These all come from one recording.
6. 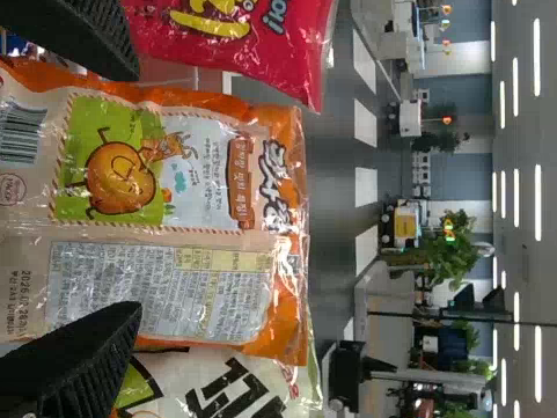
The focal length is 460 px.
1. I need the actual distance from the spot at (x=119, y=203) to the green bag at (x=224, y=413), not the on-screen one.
0.142 m.
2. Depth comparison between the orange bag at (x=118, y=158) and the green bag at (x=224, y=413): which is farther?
The green bag.
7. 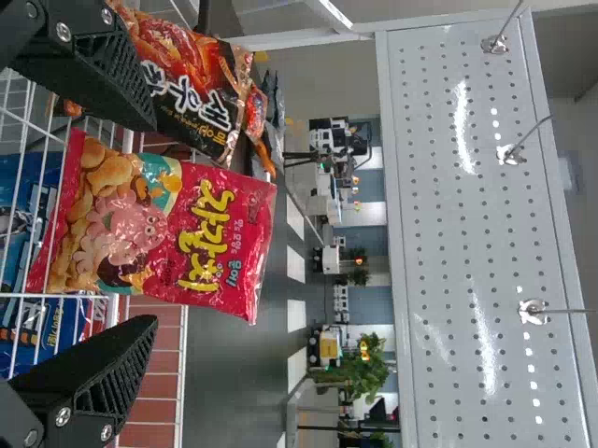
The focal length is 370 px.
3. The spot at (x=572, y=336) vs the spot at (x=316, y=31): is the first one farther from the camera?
No.
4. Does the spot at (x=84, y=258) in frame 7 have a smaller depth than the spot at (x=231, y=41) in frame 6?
No.
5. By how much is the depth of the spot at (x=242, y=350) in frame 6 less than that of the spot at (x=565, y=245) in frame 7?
0.105 m.
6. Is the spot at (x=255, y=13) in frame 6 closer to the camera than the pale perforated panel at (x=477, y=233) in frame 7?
Yes.
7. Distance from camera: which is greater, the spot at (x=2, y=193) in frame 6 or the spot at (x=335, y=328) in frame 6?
The spot at (x=335, y=328) in frame 6.
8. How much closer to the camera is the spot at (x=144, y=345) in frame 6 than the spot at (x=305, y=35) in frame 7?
0.207 m.
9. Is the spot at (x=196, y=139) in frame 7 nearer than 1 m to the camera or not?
Yes.
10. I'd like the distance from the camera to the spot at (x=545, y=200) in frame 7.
0.402 m.
